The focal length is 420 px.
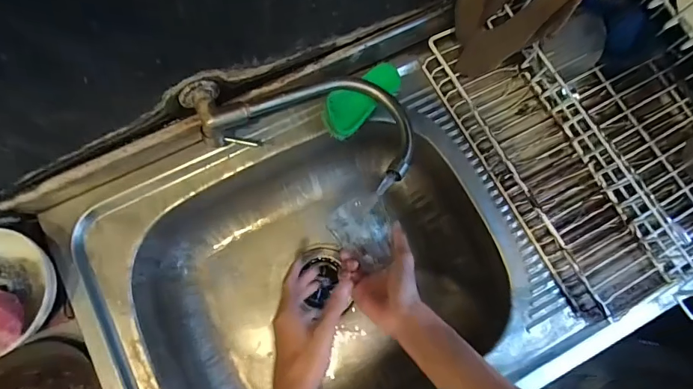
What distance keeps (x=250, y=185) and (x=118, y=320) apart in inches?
10.51

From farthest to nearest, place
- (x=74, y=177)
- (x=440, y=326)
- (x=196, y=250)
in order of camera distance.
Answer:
(x=196, y=250) → (x=74, y=177) → (x=440, y=326)

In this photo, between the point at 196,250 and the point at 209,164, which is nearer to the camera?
the point at 209,164

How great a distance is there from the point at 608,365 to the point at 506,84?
2.559 ft

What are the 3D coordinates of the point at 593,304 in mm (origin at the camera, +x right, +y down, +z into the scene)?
(314, 139, 539)

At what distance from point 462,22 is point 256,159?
33.3cm

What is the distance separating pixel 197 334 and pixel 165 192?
0.712ft

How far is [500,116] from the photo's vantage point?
2.011 feet

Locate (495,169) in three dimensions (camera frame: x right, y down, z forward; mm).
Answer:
(206, -35, 585)

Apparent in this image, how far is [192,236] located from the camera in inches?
25.67

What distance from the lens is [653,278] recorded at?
56.1 centimetres

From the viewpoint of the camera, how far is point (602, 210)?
57.8 cm

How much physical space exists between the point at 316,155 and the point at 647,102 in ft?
1.628

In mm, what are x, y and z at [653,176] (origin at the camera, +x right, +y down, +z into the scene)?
(429, -25, 592)

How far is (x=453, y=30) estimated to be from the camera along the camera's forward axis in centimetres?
59.8

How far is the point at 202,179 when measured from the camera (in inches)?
22.90

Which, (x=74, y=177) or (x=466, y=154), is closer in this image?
(x=74, y=177)

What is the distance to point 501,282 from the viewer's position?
575 mm

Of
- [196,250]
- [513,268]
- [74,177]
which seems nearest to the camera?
[74,177]

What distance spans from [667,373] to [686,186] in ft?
1.665

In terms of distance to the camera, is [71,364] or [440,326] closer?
[440,326]

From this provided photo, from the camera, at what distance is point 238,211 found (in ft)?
2.244

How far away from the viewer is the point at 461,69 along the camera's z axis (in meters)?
0.613
